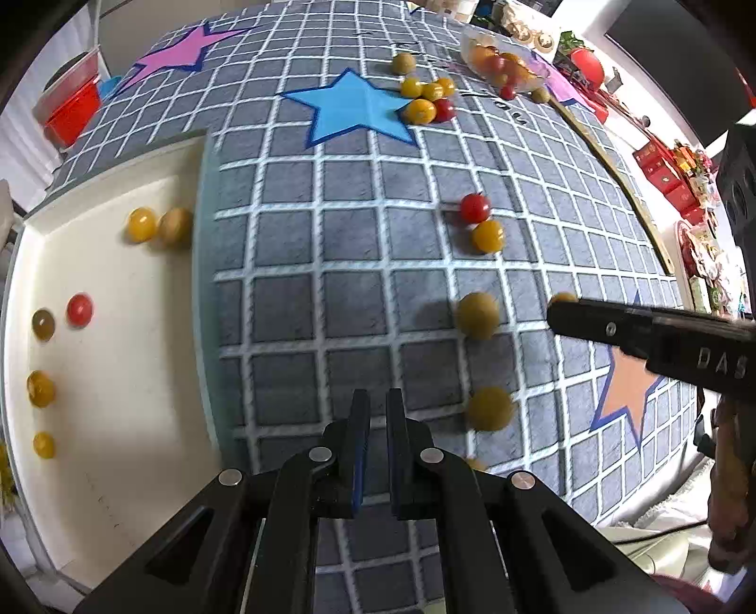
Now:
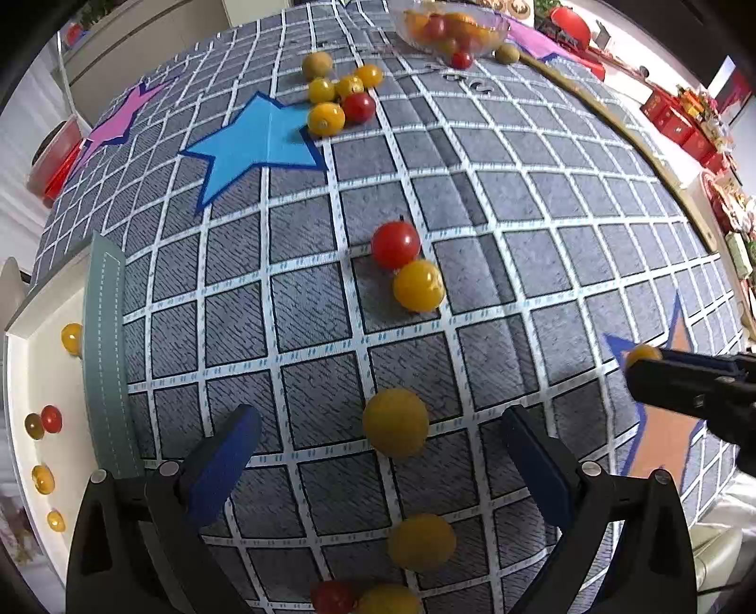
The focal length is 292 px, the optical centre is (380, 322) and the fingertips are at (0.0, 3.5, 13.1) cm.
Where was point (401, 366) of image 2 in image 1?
[473, 284]
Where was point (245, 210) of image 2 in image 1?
[358, 156]
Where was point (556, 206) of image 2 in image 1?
[563, 213]
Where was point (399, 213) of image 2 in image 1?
[472, 191]
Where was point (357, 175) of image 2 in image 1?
[442, 158]
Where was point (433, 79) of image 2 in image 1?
[488, 102]
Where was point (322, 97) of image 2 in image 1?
[412, 92]
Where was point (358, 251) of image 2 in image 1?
[446, 207]
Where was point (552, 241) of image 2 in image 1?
[559, 233]
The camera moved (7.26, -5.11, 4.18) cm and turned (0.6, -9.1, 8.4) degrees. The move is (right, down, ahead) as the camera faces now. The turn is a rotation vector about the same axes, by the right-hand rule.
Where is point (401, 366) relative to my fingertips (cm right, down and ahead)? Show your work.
Match in image 1: (473, 284)
Lens distortion: small
With the camera's turn undone = (473, 284) rotated by (-0.6, 9.1, -8.4) degrees = (520, 267)
Shift in x = 520 − 401 = 119 px
Pixels from centre = 520 − 380 = 140 px
Depth = (focal length × move right − pixels from centre × move ahead) / shift = (292 × 7.26 − 140 × 4.18) / 119 = (2119.92 − 585.2) / 119 = 1534.72 / 119 = 12.9 cm
Right of the camera = (x − centre x) × depth / focal length = (401 − 380) × 12.9 / 292 = 0.9 cm
Down from the camera = (y − centre y) × depth / focal length = (366 − 322) × 12.9 / 292 = 1.9 cm
From the fingertips = (right, down, depth) − fingertips = (0.9, 1.9, 12.9) − (0.0, 3.5, 13.1) = (0.9, -1.6, -0.2) cm
Between the fingers? maybe
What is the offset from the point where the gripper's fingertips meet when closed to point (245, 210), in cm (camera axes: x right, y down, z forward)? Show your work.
Match in image 1: (358, 156)
Lens distortion: too large to triangulate
Depth by eye ≈ 14.4 cm
Right of the camera ≈ -7.7 cm
Down from the camera ≈ -6.3 cm
From the fingertips = (right, down, depth) − fingertips = (-7.7, -6.3, 14.4) − (0.0, 3.5, 13.1) = (-7.7, -9.8, 1.3) cm
Between the fingers? no
